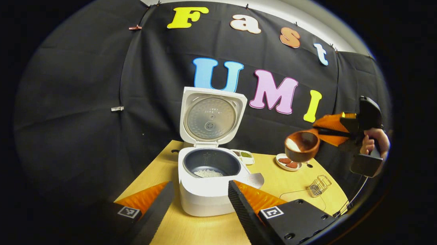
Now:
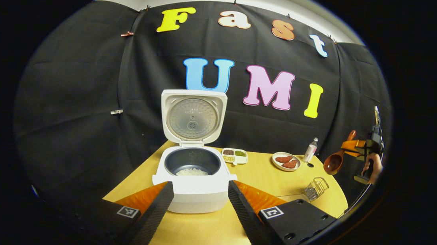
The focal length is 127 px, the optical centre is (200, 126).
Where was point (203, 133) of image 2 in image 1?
[219, 133]
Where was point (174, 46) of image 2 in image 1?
[184, 44]
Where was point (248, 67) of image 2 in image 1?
[256, 71]
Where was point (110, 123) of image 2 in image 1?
[109, 121]
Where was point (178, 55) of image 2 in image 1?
[188, 53]
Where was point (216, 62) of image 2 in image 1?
[226, 64]
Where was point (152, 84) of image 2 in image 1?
[158, 82]
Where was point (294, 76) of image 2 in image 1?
[298, 82]
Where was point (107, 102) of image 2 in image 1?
[108, 97]
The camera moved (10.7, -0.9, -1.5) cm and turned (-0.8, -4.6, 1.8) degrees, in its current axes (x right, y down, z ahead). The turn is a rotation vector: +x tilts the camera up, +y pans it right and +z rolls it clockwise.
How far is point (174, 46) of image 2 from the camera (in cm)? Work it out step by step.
Match in image 1: (184, 44)
Lens distortion: too large to triangulate
Depth by eye ~ 69.3 cm
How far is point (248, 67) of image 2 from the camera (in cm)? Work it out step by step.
Match in image 1: (256, 71)
Lens distortion: too large to triangulate
Depth by eye ~ 68.7 cm
